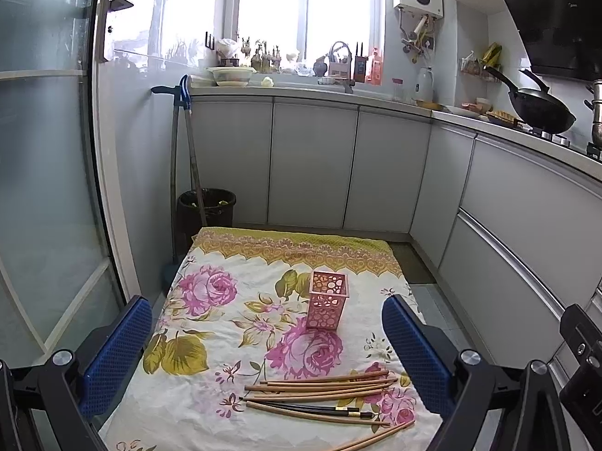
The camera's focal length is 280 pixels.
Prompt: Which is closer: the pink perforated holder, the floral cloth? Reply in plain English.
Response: The floral cloth is closer to the camera.

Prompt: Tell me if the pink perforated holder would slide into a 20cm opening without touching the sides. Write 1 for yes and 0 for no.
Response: 1

